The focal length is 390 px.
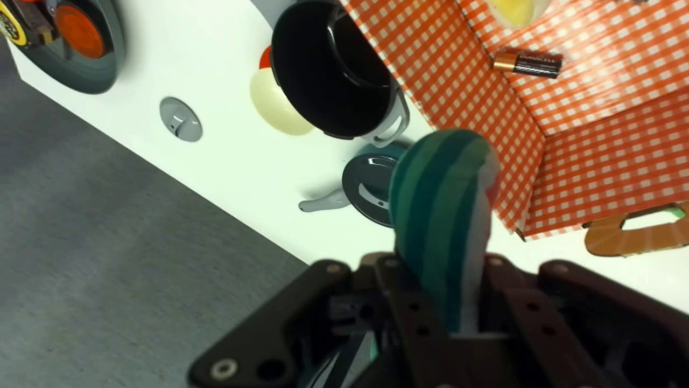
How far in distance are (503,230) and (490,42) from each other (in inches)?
8.59

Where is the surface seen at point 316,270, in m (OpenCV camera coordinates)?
(-0.009, 0.023, 0.119)

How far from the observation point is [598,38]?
28.9 centimetres

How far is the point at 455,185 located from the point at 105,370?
3.409ft

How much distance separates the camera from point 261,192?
0.62 m

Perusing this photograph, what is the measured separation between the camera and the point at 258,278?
3.671 feet

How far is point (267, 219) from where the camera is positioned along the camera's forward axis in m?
0.66

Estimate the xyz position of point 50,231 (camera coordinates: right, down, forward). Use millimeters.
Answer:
(-742, 90, 994)

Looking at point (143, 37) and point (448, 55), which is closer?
point (448, 55)

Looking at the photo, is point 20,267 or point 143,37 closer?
point 143,37

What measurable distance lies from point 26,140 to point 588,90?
130.7cm

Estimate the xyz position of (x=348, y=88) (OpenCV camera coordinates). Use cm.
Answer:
(0.2, -10.4, 38.5)

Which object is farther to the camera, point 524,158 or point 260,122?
point 260,122

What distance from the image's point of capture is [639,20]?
0.27 m

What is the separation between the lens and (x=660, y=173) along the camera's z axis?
0.26 meters

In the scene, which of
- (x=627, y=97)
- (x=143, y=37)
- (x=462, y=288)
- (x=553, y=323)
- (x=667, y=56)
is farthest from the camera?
(x=143, y=37)

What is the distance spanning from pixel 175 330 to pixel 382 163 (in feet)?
2.65

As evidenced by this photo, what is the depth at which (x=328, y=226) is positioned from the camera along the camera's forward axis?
1.967 ft

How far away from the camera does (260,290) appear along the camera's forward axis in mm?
1106

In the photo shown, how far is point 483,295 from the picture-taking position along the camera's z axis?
12.2 centimetres

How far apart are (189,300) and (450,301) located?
103.9cm

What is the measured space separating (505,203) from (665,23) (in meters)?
0.16

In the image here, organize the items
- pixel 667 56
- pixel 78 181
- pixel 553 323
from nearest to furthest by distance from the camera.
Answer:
pixel 553 323 → pixel 667 56 → pixel 78 181
